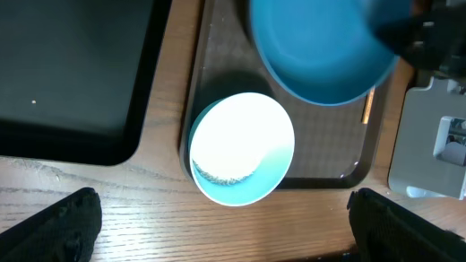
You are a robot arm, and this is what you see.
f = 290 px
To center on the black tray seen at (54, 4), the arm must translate left.
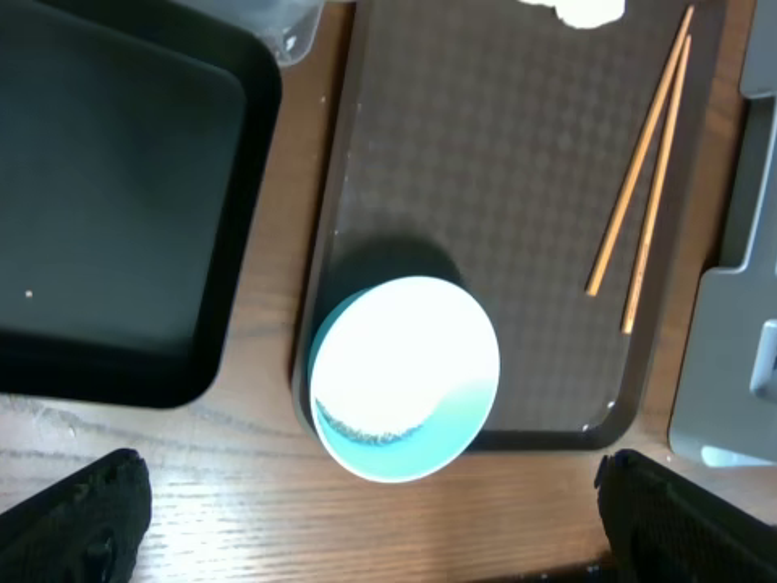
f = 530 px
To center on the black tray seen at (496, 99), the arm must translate right.
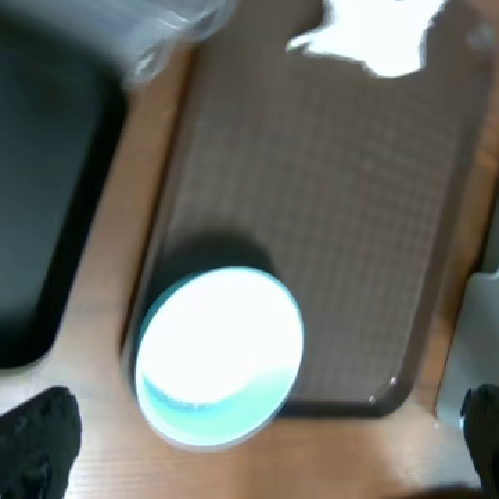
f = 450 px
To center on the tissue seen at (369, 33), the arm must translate right.
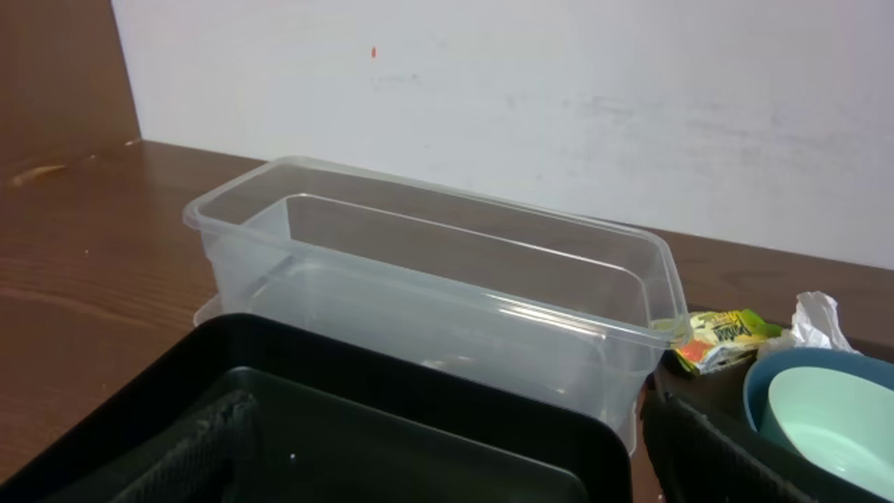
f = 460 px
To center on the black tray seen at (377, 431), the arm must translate left.
